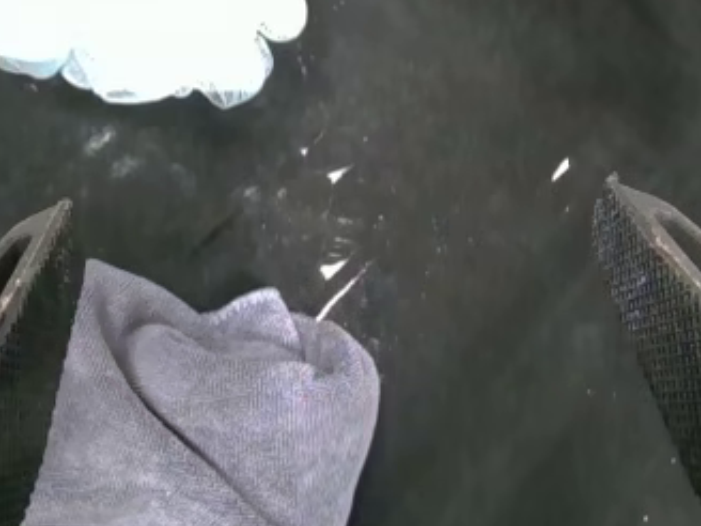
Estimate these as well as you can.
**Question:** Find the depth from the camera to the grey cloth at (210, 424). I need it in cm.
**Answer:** 22 cm, roughly.

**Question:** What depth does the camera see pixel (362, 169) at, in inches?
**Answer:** Somewhere near 13 in.

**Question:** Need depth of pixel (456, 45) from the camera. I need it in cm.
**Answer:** Estimated at 37 cm.

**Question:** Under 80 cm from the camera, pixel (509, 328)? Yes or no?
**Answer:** yes

